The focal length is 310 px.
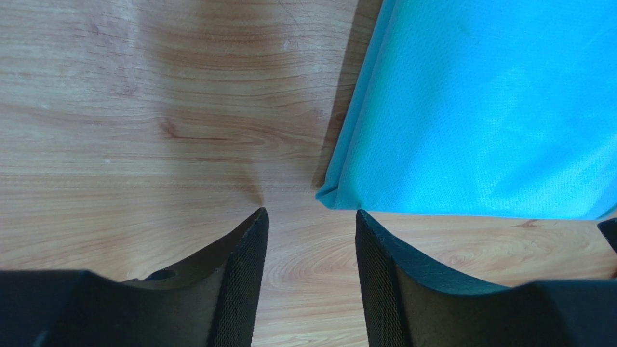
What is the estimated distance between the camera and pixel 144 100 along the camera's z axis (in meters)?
0.111

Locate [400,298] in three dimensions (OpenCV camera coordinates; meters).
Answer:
(0.021, 0.028, 0.073)

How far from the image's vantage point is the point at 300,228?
0.172m

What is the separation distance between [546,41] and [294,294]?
18.9 cm

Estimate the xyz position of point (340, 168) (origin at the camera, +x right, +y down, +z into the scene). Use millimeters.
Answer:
(13, -4, 146)

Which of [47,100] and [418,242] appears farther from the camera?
[418,242]

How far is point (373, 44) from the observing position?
12.1cm

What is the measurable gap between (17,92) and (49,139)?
0.68 inches

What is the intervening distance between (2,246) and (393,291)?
0.155 meters

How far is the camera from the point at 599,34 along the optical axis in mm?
131

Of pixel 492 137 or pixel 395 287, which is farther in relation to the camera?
pixel 492 137

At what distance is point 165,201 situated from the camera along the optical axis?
137 mm

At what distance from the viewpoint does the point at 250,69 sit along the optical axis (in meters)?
0.116

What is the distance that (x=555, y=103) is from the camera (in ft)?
0.466

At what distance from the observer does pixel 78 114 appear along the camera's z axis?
108 mm

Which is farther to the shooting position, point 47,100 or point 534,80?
point 534,80

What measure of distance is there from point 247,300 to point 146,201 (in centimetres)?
6.7

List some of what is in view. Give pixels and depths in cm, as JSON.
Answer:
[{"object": "bench", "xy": [145, 108], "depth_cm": 11.3}]
